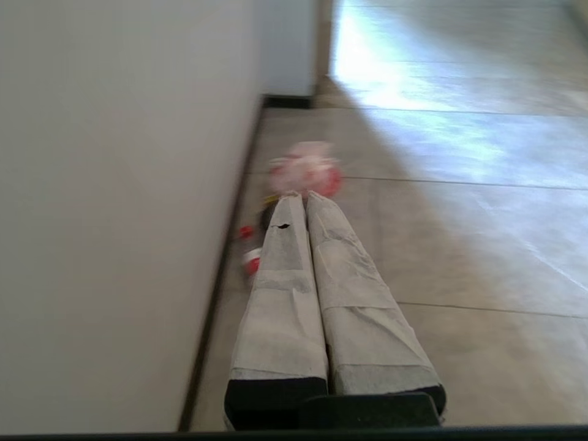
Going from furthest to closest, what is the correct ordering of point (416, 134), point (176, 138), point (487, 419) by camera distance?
point (416, 134), point (487, 419), point (176, 138)

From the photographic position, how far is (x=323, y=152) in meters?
1.11

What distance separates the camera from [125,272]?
1.492ft

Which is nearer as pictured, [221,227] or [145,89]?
[145,89]

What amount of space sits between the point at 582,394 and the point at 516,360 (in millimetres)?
113

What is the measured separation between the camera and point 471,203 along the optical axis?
43.56 inches

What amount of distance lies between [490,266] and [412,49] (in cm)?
116.3

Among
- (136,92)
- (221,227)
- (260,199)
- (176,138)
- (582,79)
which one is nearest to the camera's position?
(136,92)

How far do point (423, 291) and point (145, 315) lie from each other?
625mm

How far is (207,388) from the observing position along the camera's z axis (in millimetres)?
755

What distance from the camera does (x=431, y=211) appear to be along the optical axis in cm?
108.5

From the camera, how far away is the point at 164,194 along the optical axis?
1.837 ft

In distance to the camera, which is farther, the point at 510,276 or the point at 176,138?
the point at 510,276

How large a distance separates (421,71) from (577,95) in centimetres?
54.1

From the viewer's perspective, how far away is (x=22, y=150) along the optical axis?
0.28 meters

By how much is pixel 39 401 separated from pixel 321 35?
53.13 inches

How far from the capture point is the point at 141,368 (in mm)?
513

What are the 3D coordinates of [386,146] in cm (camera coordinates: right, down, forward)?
(28.9, -23.3, 128.4)

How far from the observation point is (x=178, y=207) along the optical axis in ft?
2.04

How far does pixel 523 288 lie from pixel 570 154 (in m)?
0.57

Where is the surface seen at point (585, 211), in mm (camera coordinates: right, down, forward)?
(754, -24, 1083)

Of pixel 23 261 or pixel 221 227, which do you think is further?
pixel 221 227

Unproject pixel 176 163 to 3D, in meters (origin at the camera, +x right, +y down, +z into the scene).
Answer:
(-0.180, -0.086, 0.605)
